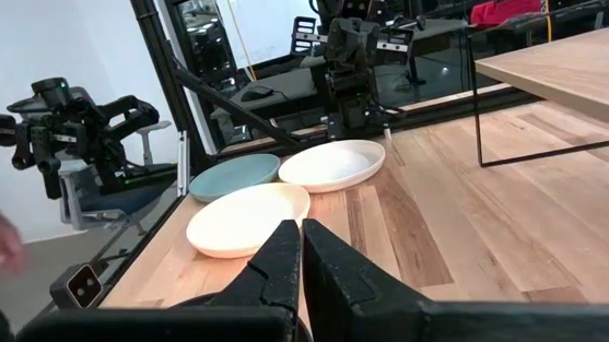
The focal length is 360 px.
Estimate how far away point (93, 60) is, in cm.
248.3
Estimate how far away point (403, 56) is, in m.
0.55
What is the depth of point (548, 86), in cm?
28.9
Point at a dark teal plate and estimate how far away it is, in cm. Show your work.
Position in the image: (245, 172)
Edges: (189, 191), (279, 160)
Apparent size = √((279 − 189)² + (191 − 160)²) = 95 px
Real size ≈ 18.7 cm
Depth = focal length × real size ÷ apparent size = 360 × 18.7 ÷ 95 = 70.9 cm
